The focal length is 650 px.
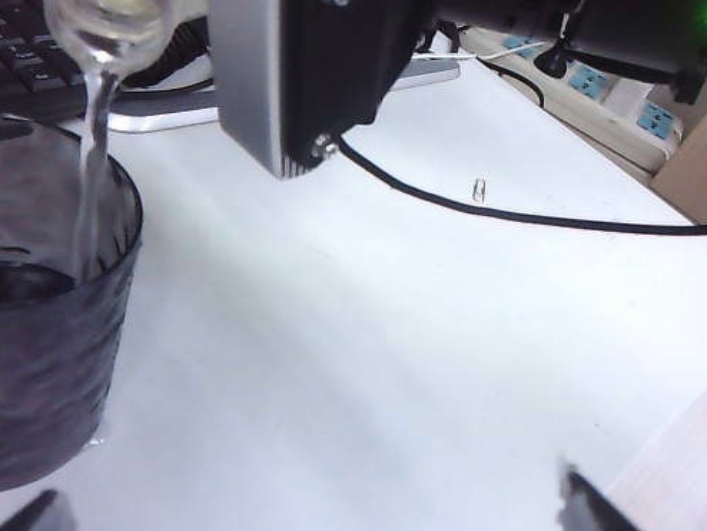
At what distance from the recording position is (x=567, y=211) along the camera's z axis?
45.3cm

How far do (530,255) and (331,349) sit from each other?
0.537 ft

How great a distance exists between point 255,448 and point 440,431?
0.084 metres

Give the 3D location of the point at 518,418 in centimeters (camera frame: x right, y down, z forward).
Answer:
(7.9, 7.3, 31.1)

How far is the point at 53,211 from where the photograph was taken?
21.8 centimetres

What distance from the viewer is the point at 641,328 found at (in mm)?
392

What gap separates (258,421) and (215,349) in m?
0.038

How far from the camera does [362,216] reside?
37.6 cm

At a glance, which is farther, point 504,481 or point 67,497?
point 504,481

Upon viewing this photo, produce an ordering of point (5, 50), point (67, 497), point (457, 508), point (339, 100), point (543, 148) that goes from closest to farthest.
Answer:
point (339, 100) → point (67, 497) → point (457, 508) → point (5, 50) → point (543, 148)

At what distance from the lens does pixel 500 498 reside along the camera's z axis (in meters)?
0.278

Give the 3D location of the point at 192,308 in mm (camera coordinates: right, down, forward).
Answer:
(-72, 19, 293)

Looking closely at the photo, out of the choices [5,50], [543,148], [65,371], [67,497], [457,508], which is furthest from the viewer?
[543,148]

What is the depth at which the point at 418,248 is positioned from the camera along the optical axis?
14.66 inches

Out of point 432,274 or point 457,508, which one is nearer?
point 457,508

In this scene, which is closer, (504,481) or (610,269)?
(504,481)

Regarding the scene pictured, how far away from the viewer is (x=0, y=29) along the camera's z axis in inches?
13.38

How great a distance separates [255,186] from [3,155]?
17.1cm

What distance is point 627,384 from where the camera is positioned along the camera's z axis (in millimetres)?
354

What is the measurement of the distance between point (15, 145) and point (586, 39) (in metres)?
0.175

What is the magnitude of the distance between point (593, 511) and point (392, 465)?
0.637 ft

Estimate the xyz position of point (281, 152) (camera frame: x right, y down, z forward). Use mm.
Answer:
(-18, -29, 165)

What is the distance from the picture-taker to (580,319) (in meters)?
0.377
